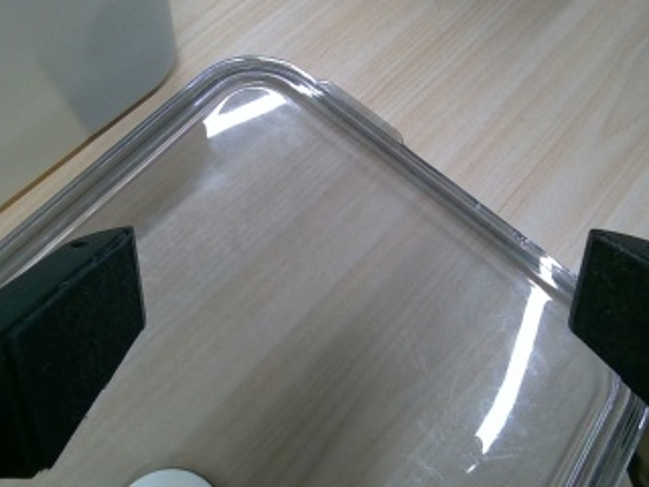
The z-distance from the camera to the spot at column 124, row 47 is 144 millimetres.
Looking at the spot at column 335, row 173 and the spot at column 463, row 45, the one further back is the spot at column 463, row 45.
As far as I can tell, the spot at column 568, row 254 is 172 millimetres from the camera.
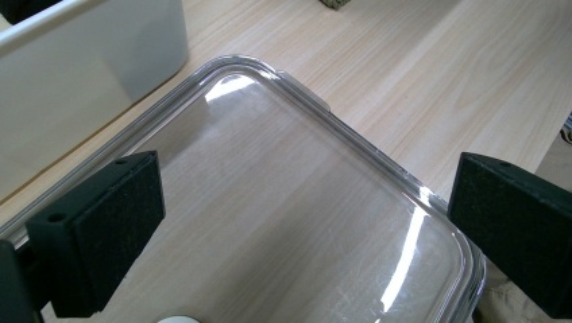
The z-distance from the camera to the spot at column 173, row 65 is 174 millimetres.
Looking at the spot at column 352, row 198 and the spot at column 225, row 24, the one further back is the spot at column 225, row 24.
As far as I can tell, the spot at column 443, row 115 is 200 millimetres from the camera.
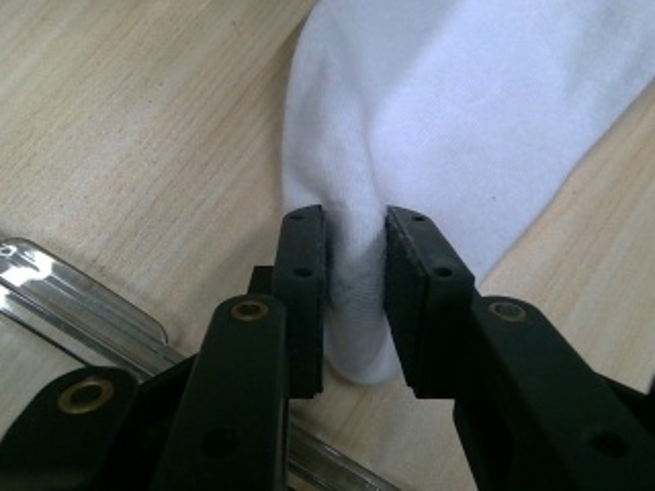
The z-distance from the camera to the spot at column 101, row 158 is 109 millimetres.
As far as I can tell, the spot at column 615, row 144 is 132 millimetres from the camera.
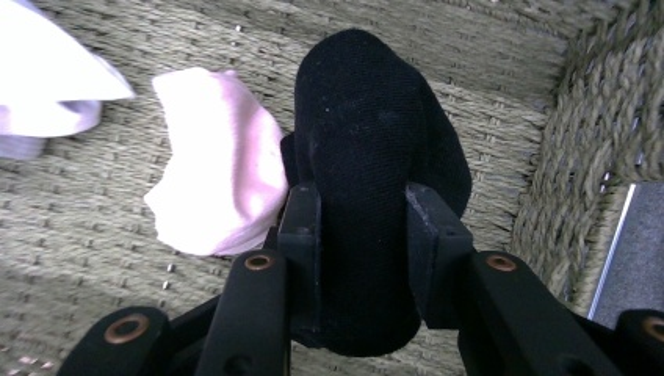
The z-distance from the camera to the spot at column 414, row 39 is 192 millimetres.
As far as I can tell, the spot at column 273, row 177 is 166 millimetres from the camera.
